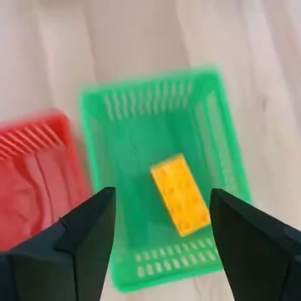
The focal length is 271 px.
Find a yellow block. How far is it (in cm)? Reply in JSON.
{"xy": [180, 194], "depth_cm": 24.3}
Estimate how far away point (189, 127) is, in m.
0.269
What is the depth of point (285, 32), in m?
0.290
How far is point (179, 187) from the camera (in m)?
0.243
